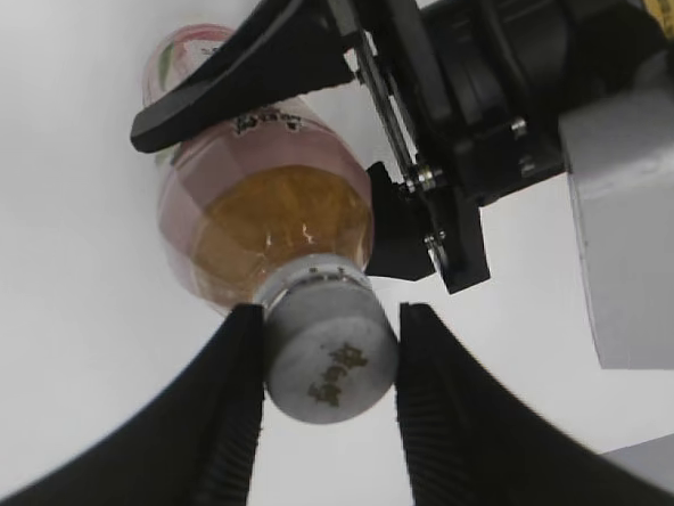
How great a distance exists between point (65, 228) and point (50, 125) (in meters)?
0.06

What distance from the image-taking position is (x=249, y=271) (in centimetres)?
14.1

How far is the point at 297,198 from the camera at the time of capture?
0.472 feet

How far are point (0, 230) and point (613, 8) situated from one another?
29.7 cm

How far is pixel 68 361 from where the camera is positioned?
0.35m

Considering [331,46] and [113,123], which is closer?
[331,46]

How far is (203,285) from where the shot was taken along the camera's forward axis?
5.94 inches

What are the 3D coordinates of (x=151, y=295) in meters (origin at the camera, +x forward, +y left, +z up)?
(0.350, 0.115, -0.026)

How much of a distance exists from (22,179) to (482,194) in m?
0.24

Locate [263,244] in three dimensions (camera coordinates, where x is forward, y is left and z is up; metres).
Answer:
(0.140, 0.018, 0.002)

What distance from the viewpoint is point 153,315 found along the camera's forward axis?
35.8cm

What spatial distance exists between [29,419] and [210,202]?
0.30 m

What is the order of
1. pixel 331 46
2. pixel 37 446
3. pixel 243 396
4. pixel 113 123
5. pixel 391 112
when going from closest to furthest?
pixel 243 396
pixel 331 46
pixel 391 112
pixel 113 123
pixel 37 446

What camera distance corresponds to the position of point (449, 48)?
5.82 inches

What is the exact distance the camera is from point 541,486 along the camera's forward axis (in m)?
0.06

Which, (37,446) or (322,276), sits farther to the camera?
(37,446)

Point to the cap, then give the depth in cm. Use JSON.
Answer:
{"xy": [330, 361], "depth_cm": 11.4}

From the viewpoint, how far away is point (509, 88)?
5.84 inches
